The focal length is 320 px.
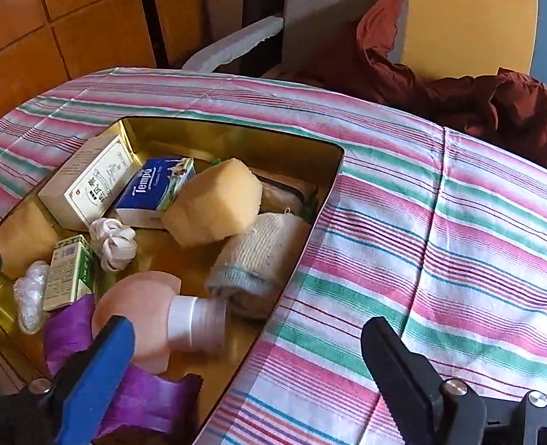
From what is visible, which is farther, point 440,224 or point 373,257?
point 440,224

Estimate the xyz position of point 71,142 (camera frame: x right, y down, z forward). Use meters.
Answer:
(-0.309, -0.127, 0.417)

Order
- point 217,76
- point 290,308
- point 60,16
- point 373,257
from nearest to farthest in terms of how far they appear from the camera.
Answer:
1. point 290,308
2. point 373,257
3. point 217,76
4. point 60,16

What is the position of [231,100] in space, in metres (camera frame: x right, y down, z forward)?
(-0.060, -0.181, 0.451)

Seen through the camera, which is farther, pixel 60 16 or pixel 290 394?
pixel 60 16

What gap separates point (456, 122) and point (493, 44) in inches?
14.89

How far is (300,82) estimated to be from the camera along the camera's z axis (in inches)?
29.93

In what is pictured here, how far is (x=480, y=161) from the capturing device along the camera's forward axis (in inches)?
13.40

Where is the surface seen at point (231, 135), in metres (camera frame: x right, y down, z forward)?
(-0.041, -0.087, 0.315)

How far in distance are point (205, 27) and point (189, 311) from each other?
1.433 metres

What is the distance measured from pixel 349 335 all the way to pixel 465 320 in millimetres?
96

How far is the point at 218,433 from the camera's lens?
159 millimetres

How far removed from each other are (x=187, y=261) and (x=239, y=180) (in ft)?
0.274

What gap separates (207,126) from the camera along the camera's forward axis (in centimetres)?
31.9

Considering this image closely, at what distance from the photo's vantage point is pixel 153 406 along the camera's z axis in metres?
0.144

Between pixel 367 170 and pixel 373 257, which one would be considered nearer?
pixel 373 257

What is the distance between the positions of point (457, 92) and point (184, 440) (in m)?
0.759

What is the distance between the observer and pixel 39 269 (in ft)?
0.717

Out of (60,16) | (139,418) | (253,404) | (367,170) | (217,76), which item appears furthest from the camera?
(60,16)

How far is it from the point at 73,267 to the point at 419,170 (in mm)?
347

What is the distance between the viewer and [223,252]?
0.692 feet

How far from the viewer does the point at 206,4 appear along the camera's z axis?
1.188 metres

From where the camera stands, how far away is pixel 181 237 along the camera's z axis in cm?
23.2
